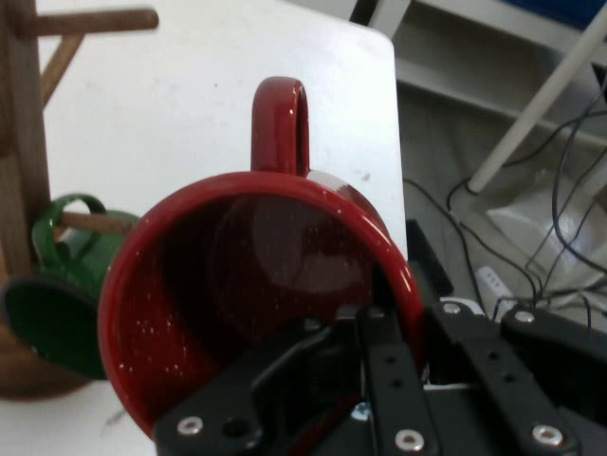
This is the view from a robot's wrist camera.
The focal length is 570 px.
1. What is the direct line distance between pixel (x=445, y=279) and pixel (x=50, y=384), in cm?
105.8 centimeters.
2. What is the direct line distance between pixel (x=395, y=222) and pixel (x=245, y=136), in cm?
19.2 centimeters.
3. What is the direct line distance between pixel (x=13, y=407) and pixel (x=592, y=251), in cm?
146.9 centimeters.
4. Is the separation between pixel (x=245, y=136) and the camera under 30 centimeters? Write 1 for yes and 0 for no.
0
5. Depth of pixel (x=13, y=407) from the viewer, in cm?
39.6 centimeters.
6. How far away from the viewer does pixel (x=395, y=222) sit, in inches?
24.9 inches.
